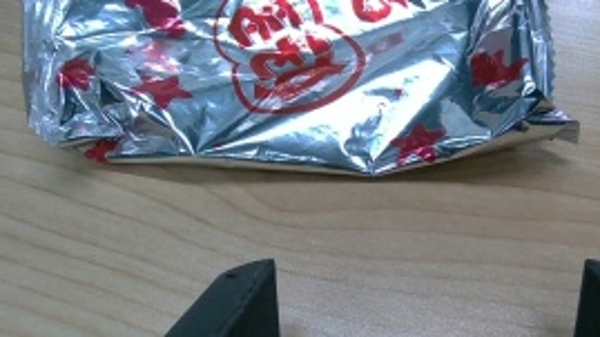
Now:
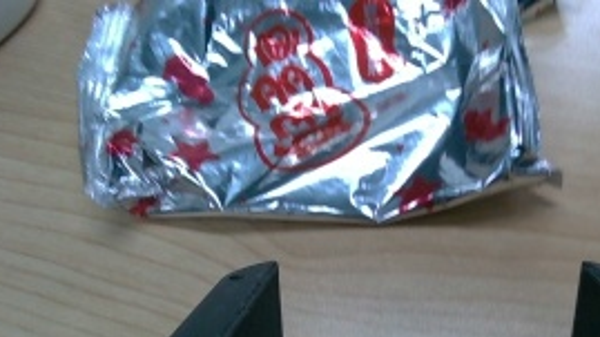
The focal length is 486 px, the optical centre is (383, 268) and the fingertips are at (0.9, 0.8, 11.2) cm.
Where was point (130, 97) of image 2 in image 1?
[86, 23]
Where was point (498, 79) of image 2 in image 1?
[511, 17]
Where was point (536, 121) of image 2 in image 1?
[550, 68]
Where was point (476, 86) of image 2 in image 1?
[485, 25]
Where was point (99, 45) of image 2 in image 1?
out of view
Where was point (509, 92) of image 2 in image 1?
[524, 31]
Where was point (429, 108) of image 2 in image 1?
[431, 50]
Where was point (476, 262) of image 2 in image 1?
[481, 221]
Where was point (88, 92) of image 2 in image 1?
[35, 15]
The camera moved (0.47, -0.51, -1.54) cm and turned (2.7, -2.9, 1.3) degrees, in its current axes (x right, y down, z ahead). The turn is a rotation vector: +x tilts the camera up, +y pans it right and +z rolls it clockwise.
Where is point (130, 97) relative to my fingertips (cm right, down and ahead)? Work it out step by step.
Same point in image 1: (86, 23)
Lens distortion: small
With the camera's turn undone = (86, 23) rotated by (-2.7, 2.9, -1.3) degrees = (120, 64)
Shift in y = 64 − 97 = -33 px
Pixels from centre = 64 − 268 = -204 px
Depth = (focal length × move down − pixels from centre × move ahead) ÷ shift = (486 × (-0.51) − (-204) × (-1.54)) ÷ (-33) = (-247.86 − 314.16) ÷ (-33) = -562.02 ÷ (-33) = 17.0 cm
Right of the camera ≈ -9.0 cm
Down from the camera ≈ -6.1 cm
Offset = (right, down, depth) − fingertips = (-9.0, -6.1, 17.0) − (0.9, 0.8, 11.2) = (-9.9, -6.9, 5.8) cm
Would the fingertips close on that exact spot? no
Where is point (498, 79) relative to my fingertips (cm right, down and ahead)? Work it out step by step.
Same point in image 1: (511, 17)
Lens distortion: small
With the camera's turn undone = (511, 17) rotated by (-2.7, 2.9, -1.3) degrees = (529, 39)
Shift in y = 39 − 79 = -40 px
Pixels from centre = 39 − 268 = -229 px
Depth = (focal length × move down − pixels from centre × move ahead) ÷ shift = (486 × (-0.51) − (-229) × (-1.54)) ÷ (-40) = (-247.86 − 352.66) ÷ (-40) = -600.52 ÷ (-40) = 15.0 cm
Right of the camera = (x − centre x) × depth ÷ focal length = (498 − 383) × 15.0 ÷ 486 = 3.5 cm
Down from the camera = (y − centre y) × depth ÷ focal length = (79 − 268) × 15.0 ÷ 486 = -5.8 cm
Offset = (right, down, depth) − fingertips = (3.5, -5.8, 15.0) − (0.9, 0.8, 11.2) = (2.6, -6.6, 3.8) cm
Would the fingertips close on that exact spot? no
